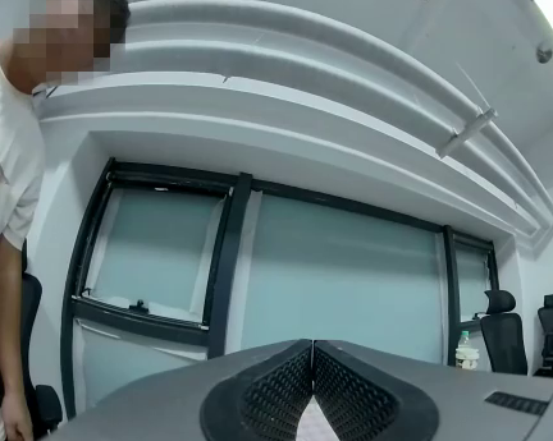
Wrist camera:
Distance from camera to the spot at <362, 283>: does it exceed 200 cm?
[A] Yes [B] No
Answer: [B] No
Answer this for the image: the spot at <200, 116> closer to the camera than the spot at <438, 81>?
[A] Yes [B] No
Answer: [B] No
Estimate the distance between the camera and the spot at <423, 327>.
[A] 49 cm [B] 210 cm [C] 102 cm [D] 436 cm
Answer: [C] 102 cm
From where this photo was taken, how far away is the spot at <393, 215>?
[A] 125 cm [B] 36 cm [C] 67 cm
Answer: [A] 125 cm
What is the distance between the camera and the spot at <297, 262>?
[A] 110 cm [B] 182 cm
Answer: [A] 110 cm
Estimate depth: the spot at <238, 193>.
[A] 66 cm [B] 191 cm [C] 324 cm [D] 112 cm
Answer: [D] 112 cm
